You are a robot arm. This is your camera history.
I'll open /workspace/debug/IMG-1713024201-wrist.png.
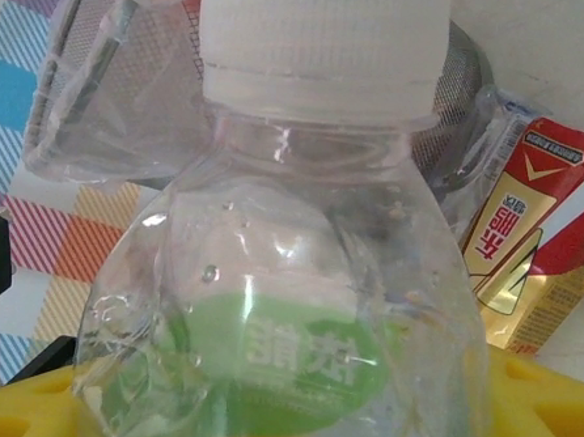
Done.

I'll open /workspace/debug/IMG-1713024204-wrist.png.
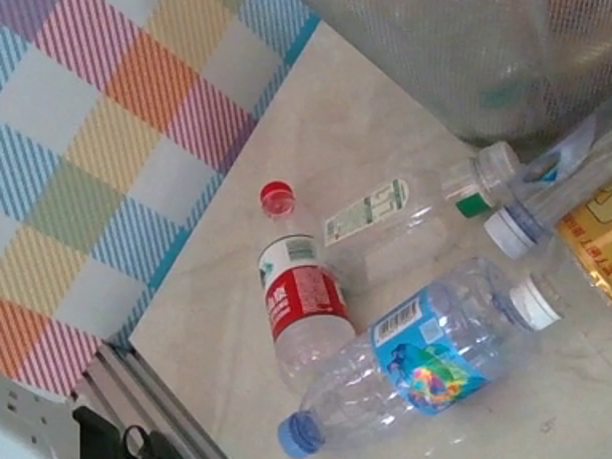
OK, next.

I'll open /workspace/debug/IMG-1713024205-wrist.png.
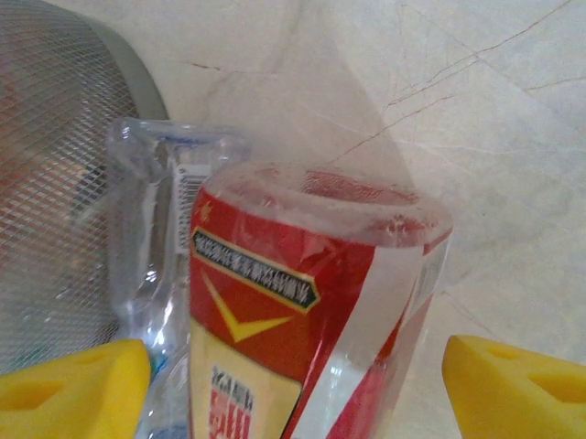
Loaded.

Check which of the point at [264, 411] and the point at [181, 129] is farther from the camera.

point at [181, 129]

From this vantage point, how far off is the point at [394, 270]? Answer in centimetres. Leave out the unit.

7.0

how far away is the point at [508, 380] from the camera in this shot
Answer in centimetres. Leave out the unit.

6.7

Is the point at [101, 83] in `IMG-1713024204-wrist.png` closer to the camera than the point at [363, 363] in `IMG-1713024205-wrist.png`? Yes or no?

No.

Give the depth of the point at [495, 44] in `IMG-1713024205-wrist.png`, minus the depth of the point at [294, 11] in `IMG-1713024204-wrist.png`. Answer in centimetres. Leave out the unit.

-74.6

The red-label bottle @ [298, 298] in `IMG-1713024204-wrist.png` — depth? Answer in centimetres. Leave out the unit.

48.0

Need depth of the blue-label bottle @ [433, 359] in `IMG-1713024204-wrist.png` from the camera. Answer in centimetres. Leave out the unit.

36.3

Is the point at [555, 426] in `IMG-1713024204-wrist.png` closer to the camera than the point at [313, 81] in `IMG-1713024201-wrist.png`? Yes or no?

No.

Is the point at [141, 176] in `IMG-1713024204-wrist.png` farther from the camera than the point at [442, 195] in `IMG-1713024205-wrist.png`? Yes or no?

Yes.

